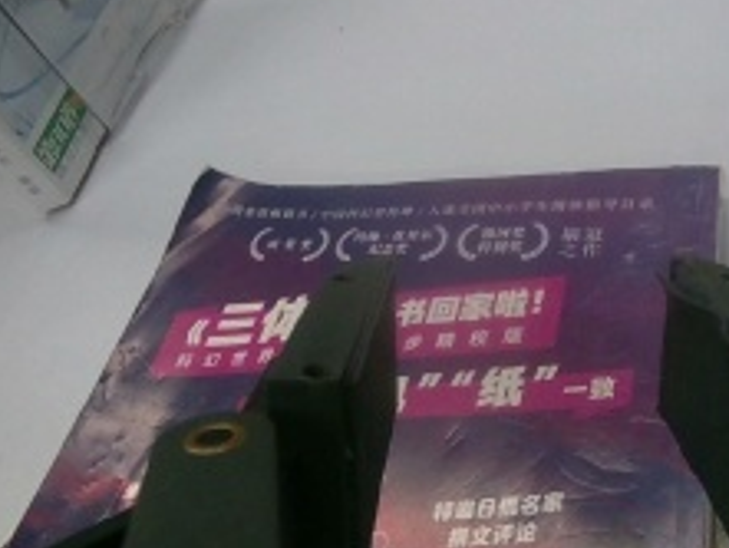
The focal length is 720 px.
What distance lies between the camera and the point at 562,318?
0.19 metres

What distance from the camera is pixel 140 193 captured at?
33.6cm

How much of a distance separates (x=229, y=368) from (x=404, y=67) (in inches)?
6.31

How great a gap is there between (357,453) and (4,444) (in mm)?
231

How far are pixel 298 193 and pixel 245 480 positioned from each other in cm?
20.6

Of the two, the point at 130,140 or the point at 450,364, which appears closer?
the point at 450,364

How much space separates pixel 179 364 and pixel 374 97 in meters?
0.14

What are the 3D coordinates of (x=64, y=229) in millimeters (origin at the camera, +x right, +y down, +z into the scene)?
(-132, -20, 342)

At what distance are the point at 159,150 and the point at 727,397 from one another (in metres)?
0.32

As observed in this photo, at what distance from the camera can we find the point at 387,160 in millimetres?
281

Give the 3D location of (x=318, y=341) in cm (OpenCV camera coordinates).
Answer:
(-0.5, 0.8, 8.3)

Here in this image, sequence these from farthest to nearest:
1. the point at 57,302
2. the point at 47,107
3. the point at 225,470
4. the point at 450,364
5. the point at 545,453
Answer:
the point at 47,107 → the point at 57,302 → the point at 450,364 → the point at 545,453 → the point at 225,470

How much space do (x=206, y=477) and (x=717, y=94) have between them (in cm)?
22.9

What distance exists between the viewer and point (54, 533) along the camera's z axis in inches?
8.42

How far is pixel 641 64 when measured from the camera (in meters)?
0.26

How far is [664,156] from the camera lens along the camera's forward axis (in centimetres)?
22.6

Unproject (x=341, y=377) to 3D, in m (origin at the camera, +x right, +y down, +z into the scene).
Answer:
(-0.002, 0.011, 0.075)

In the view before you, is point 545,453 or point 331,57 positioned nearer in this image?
point 545,453

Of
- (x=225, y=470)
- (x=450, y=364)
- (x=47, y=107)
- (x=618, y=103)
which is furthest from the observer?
(x=47, y=107)

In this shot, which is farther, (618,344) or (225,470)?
(618,344)

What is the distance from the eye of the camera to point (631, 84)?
9.96 inches

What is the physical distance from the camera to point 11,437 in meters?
0.27

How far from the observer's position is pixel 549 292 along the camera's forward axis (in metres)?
0.20
